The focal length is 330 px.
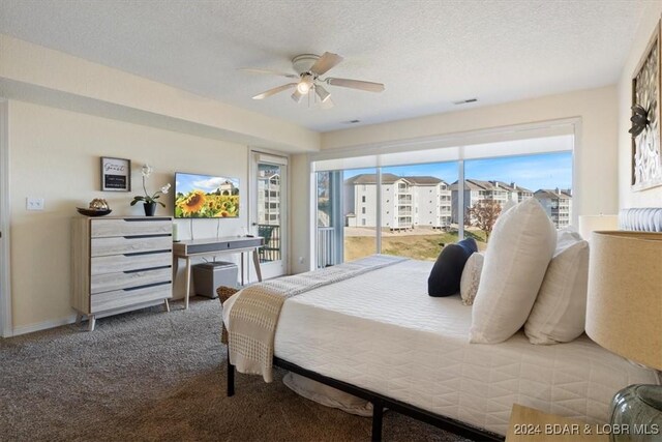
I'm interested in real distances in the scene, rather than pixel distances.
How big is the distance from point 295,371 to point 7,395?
188 cm

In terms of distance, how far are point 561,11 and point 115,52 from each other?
3.35 meters

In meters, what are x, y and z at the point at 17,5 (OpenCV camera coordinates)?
(-2.03, -1.39, 2.14)

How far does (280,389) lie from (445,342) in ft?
4.18

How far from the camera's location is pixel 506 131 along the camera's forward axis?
406 cm

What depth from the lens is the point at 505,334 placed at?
1348 millimetres

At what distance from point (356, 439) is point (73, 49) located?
3.52 metres

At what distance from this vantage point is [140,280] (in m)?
3.54

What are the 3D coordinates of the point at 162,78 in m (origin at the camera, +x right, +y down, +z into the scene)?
(-1.67, -1.42, 3.30)

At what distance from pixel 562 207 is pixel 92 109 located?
5.24 meters

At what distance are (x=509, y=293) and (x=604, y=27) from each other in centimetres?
230

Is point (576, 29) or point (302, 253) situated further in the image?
point (302, 253)

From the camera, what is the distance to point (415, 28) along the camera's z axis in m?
2.37

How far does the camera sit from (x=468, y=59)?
2842 millimetres

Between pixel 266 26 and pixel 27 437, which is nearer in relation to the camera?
pixel 27 437

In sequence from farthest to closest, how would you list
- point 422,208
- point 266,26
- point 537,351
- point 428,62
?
1. point 422,208
2. point 428,62
3. point 266,26
4. point 537,351

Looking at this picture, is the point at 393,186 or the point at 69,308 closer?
the point at 69,308

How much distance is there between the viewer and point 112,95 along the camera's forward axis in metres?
3.10

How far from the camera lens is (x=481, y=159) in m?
4.40

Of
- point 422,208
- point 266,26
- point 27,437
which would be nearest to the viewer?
point 27,437

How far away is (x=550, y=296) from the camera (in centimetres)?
133

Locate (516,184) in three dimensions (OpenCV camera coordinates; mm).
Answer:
(2388, -466, 4266)

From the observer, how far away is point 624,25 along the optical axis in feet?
7.59
